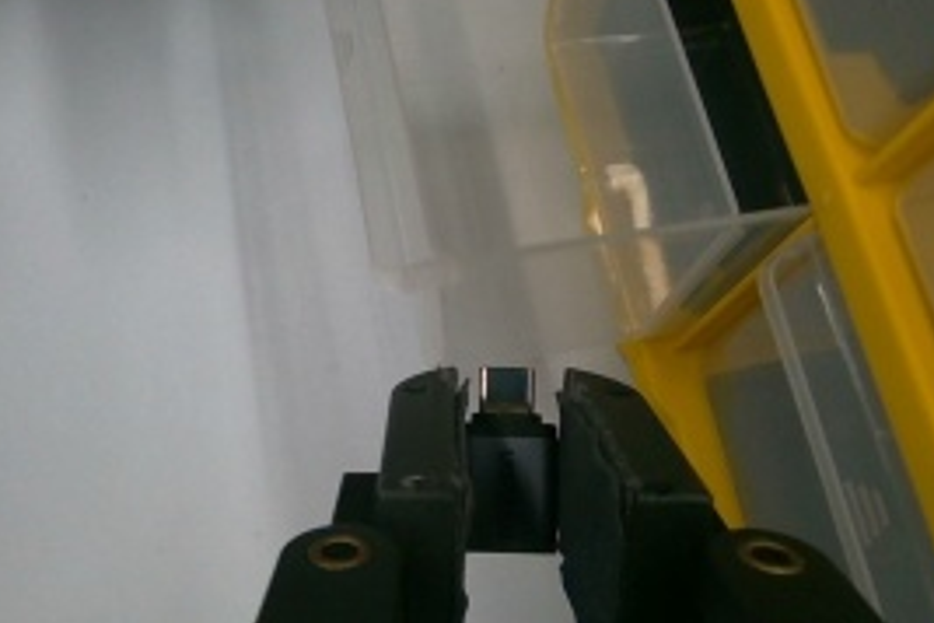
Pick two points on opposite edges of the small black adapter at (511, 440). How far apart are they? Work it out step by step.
Physical size ≈ 2.2 cm
Opposite edges: (509, 368), (515, 550)
Apparent size = √((515 - 509)² + (550 - 368)²) = 182 px
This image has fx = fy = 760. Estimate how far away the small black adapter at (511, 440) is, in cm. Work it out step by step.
Depth = focal length × physical size / apparent size = 760 × 2.2 / 182 = 9.2 cm
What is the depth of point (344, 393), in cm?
25.2
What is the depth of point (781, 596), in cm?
6.1
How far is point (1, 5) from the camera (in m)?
0.287
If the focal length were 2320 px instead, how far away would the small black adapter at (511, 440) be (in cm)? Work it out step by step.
Depth = focal length × physical size / apparent size = 2320 × 2.2 / 182 = 28.0 cm
